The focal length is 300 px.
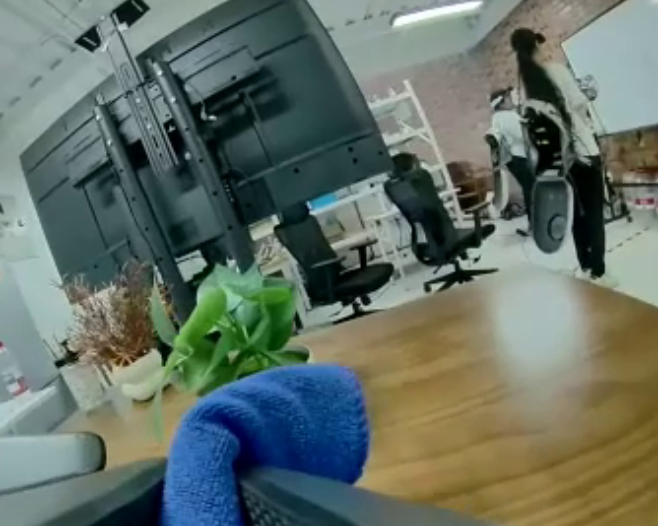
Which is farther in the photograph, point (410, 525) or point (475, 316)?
point (475, 316)

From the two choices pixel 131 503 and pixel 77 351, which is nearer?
pixel 131 503

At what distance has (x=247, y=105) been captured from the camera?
78.5 centimetres

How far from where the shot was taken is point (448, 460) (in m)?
0.210

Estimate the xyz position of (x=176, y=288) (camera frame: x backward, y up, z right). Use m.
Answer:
(-0.708, -0.059, -0.391)

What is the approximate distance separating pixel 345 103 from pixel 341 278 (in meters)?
1.522

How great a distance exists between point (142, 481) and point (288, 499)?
1.74 inches

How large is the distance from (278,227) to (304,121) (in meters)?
1.410

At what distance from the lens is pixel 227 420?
0.277ft

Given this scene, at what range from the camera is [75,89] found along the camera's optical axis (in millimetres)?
1691

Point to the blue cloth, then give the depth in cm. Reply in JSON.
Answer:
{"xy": [251, 432], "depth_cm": 8.7}

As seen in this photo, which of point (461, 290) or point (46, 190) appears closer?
point (461, 290)

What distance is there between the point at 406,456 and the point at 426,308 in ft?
1.078

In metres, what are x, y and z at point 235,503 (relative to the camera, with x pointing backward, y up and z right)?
(-0.069, -0.072, -0.022)

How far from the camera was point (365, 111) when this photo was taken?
82.8 cm

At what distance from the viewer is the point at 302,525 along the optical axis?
0.057 m

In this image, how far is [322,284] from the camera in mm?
2120

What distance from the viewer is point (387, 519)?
61 mm
